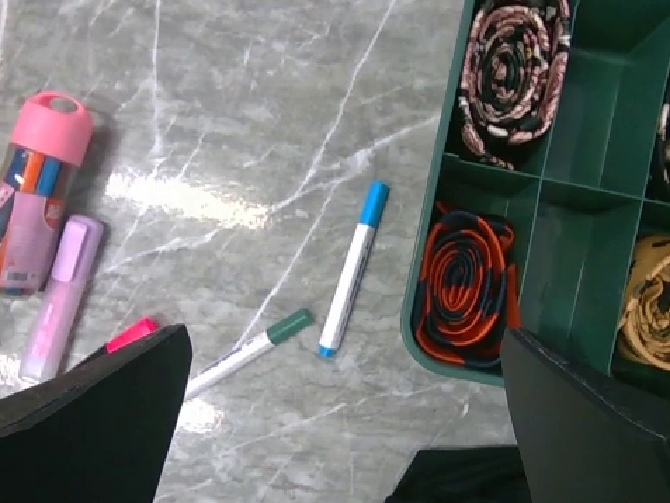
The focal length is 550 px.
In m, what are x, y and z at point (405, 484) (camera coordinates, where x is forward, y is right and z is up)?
(0.367, 0.048, -0.158)

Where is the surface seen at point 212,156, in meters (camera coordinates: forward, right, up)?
(0.389, -0.084, 0.065)

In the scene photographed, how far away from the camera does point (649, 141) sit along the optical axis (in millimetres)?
310

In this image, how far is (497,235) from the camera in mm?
345

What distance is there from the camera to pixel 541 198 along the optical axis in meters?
0.360

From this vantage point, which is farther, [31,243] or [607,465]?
[31,243]

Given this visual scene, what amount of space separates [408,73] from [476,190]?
9.4 centimetres

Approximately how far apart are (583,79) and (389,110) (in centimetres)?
13.6

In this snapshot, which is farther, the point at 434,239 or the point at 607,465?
the point at 434,239

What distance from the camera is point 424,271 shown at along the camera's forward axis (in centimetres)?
31.3

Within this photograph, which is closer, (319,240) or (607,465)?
(607,465)

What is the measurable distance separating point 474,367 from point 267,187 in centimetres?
18.5

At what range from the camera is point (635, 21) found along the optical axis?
33.1 cm

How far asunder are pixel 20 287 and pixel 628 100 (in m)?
0.411

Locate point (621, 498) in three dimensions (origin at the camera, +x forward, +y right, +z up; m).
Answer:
(0.078, 0.043, -0.037)

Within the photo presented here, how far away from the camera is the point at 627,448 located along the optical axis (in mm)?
77

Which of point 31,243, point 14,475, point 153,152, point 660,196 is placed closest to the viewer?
point 14,475

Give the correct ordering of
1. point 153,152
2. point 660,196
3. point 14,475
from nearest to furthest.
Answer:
1. point 14,475
2. point 660,196
3. point 153,152

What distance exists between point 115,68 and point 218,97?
2.95 inches

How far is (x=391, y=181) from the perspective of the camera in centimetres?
38.2

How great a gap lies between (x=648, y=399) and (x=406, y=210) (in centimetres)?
29.5

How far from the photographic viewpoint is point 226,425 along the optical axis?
382mm

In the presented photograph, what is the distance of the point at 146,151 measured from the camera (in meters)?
0.391
